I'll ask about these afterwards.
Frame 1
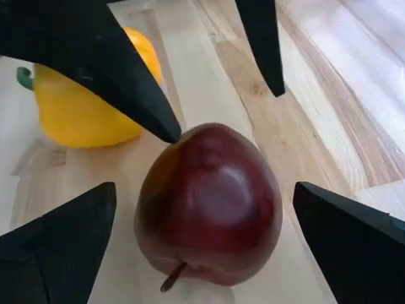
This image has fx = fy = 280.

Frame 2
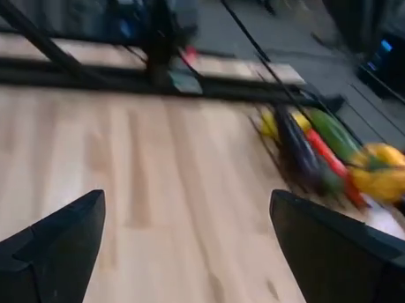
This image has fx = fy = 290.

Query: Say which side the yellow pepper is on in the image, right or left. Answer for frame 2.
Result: Right
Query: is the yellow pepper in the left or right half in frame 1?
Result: Left
